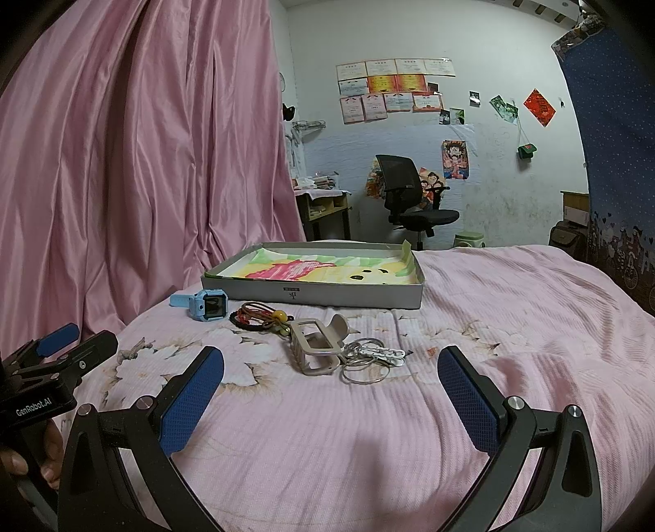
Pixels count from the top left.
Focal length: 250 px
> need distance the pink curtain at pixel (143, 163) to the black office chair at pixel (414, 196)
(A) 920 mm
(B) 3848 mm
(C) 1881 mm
C
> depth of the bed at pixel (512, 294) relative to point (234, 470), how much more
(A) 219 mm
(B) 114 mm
A
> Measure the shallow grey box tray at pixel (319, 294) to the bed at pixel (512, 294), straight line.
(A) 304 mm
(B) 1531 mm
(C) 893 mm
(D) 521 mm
A
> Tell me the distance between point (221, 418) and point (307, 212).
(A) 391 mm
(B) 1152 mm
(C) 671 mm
B
